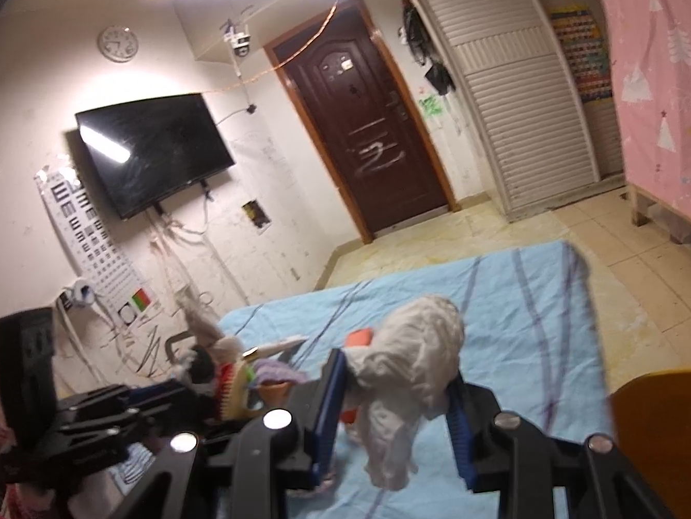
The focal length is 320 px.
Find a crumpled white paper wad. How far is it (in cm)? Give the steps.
Location: (417, 358)
Edges: (348, 370), (446, 404)
Apparent span = √((446 − 348)² + (404 − 370)²) = 104 px
Physical span ≈ 3.4 cm
Distance = focal length × physical span ÷ apparent span = 320 × 3.4 ÷ 104 = 10.5 cm
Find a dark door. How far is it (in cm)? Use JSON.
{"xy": [371, 131], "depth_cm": 238.8}
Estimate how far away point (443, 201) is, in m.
2.635
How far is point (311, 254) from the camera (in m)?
2.452
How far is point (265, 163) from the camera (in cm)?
214.3
